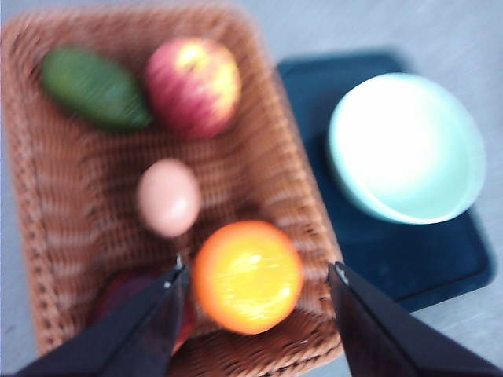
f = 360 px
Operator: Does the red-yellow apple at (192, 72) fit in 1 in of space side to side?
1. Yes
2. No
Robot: 2. No
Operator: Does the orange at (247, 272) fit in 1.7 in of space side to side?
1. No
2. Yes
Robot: 1. No
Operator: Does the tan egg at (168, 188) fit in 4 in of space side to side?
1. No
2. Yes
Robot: 2. Yes
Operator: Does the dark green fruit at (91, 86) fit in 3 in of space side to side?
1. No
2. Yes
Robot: 2. Yes
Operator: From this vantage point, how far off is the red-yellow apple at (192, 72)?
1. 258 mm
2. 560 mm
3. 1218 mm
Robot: 1. 258 mm
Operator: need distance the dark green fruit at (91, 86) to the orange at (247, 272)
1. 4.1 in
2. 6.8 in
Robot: 2. 6.8 in
